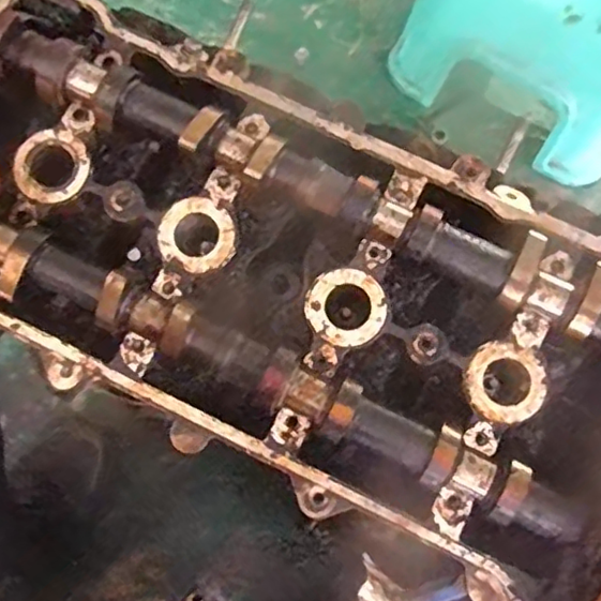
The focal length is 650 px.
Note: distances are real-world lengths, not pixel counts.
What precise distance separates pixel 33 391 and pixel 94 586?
250 millimetres

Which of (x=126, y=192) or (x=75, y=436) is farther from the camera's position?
(x=75, y=436)

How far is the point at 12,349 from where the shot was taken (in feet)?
2.782

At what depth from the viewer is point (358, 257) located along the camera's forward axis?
0.338 m

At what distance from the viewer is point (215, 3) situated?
1047mm

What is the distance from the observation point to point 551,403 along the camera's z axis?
33.7 centimetres

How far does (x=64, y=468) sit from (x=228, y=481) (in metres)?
0.202

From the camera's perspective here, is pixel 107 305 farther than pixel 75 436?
No

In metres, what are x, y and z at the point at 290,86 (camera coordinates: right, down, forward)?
(-0.006, -0.124, 0.377)

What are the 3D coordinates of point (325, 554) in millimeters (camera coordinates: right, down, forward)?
(30, 306, 791)

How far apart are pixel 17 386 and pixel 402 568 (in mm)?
539

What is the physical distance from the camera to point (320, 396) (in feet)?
1.037

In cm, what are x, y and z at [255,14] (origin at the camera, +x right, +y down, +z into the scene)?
(-7.1, -45.5, 103.6)

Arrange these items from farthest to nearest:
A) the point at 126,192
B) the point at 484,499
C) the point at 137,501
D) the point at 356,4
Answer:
1. the point at 356,4
2. the point at 137,501
3. the point at 126,192
4. the point at 484,499

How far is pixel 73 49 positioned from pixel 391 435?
25.8 cm

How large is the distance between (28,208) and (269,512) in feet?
1.868

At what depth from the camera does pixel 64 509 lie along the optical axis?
0.803 m

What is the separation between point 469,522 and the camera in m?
0.315

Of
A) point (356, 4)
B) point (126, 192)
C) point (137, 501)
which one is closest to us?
point (126, 192)

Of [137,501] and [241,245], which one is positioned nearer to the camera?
[241,245]

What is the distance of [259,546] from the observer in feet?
2.632

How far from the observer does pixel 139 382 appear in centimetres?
33.5

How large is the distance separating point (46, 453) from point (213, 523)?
224mm
